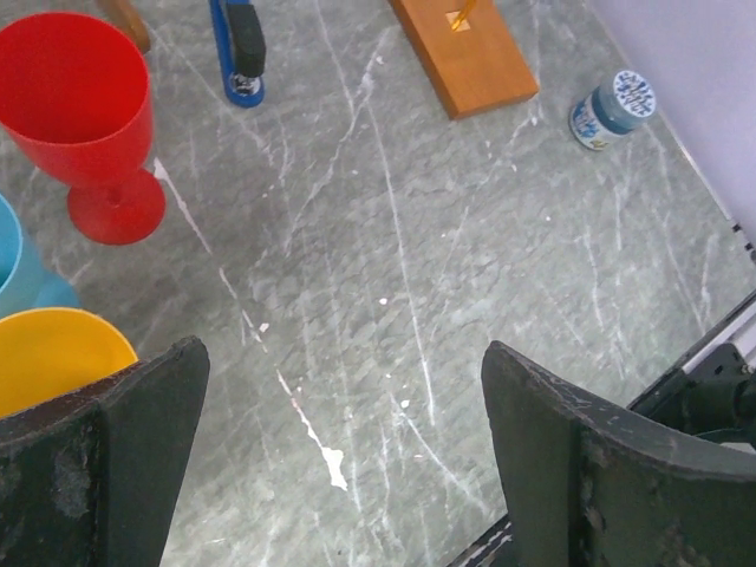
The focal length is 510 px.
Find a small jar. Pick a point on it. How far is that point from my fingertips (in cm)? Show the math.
Where the fingertips would meet: at (342, 346), depth ≈ 14.9 cm
Small jar: at (617, 106), depth ≈ 55.2 cm
Ahead = object depth − fingertip depth = 55.2 − 14.9 = 40.3 cm
Right of the fingertips ≈ 28.3 cm
Down from the fingertips ≈ -21.3 cm
Total distance = √(ahead² + right² + down²) = √(40.3² + 28.3² + (-21.3)²) = 53.7 cm
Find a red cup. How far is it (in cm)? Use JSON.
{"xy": [64, 73], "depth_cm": 31.1}
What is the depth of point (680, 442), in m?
0.077
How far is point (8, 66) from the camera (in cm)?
28.1
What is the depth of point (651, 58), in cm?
70.1
